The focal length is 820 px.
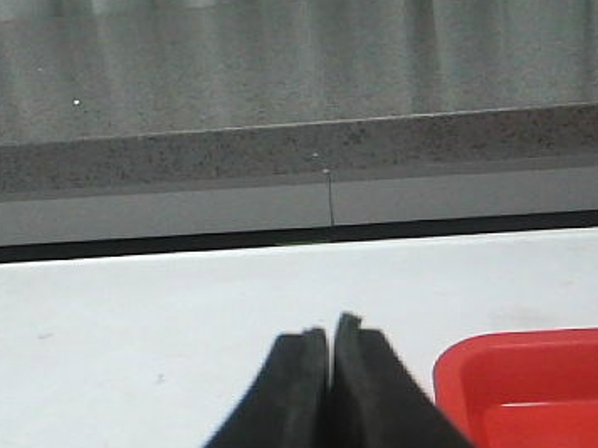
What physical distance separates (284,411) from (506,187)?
0.544 meters

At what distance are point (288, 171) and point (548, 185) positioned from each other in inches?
7.67

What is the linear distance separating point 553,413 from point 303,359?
34.2 cm

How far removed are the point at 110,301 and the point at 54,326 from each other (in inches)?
1.64

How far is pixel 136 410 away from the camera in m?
0.464

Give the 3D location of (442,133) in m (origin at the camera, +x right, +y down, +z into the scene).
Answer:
(0.104, -0.065, 0.589)

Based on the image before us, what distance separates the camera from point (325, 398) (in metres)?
0.104

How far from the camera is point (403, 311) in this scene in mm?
531

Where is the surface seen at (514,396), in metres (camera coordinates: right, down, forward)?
(0.111, 0.089, 0.425)

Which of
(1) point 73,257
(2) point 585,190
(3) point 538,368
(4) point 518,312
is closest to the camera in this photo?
(3) point 538,368

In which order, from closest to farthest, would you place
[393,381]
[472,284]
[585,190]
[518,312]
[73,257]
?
1. [393,381]
2. [518,312]
3. [472,284]
4. [585,190]
5. [73,257]

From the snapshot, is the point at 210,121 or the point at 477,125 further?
the point at 210,121

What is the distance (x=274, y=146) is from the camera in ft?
1.984

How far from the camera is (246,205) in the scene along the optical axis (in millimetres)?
635

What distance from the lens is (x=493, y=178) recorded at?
0.609m

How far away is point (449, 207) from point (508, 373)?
0.218 metres

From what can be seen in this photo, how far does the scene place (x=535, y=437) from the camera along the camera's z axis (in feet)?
1.320

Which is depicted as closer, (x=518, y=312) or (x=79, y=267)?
(x=518, y=312)

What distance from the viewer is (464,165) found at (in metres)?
0.602

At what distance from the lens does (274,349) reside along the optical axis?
113 millimetres

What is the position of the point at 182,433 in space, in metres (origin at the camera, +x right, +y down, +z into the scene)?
(-0.061, 0.110, 0.441)

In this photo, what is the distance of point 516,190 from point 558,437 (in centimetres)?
25.1
